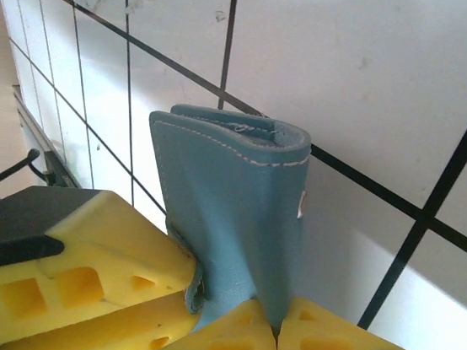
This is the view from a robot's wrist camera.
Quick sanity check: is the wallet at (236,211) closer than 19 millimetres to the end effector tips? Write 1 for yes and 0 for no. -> 0
